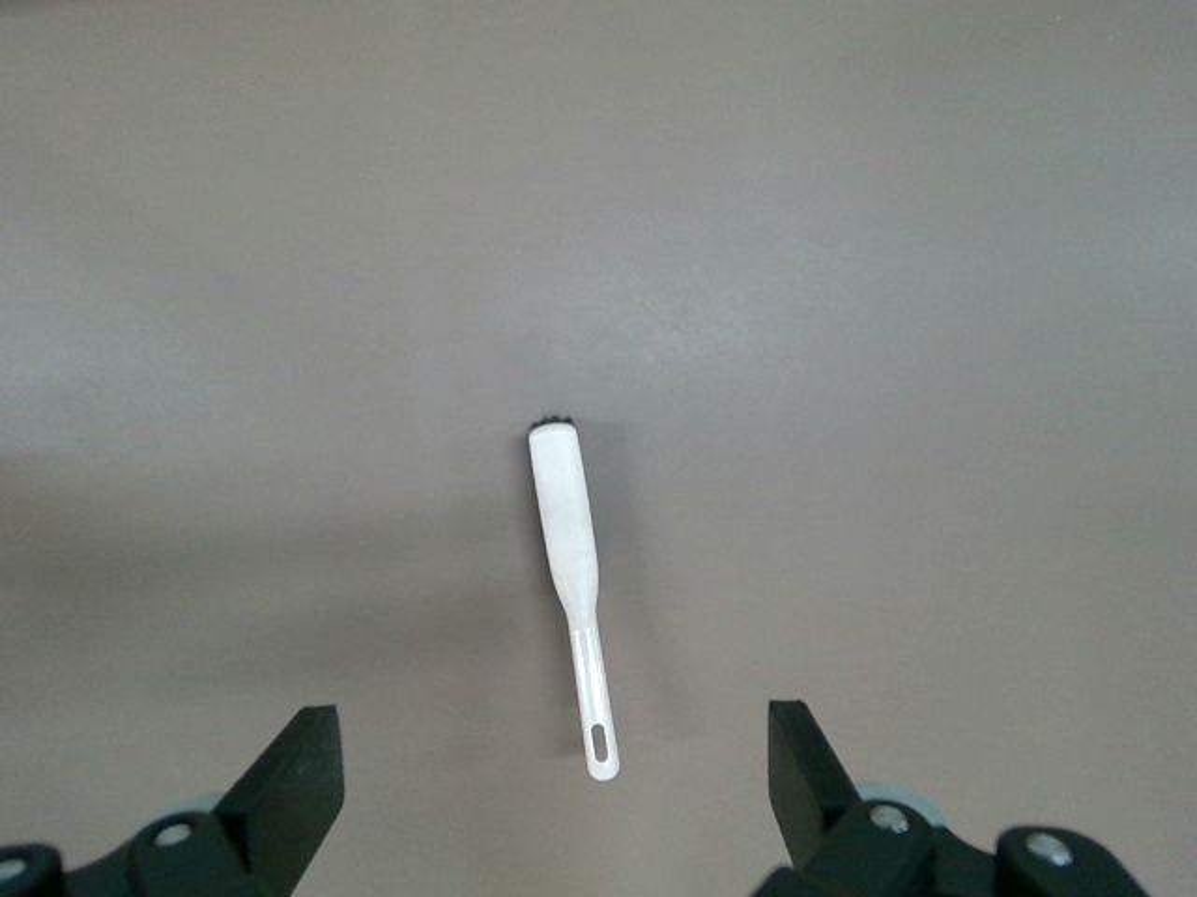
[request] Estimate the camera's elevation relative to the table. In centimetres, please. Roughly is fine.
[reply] 61
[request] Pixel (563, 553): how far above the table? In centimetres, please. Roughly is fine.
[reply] 4
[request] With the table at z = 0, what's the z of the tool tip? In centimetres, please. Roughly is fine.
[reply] 45
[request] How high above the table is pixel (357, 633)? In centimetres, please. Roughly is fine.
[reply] 0
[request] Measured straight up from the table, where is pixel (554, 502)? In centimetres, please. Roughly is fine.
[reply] 4
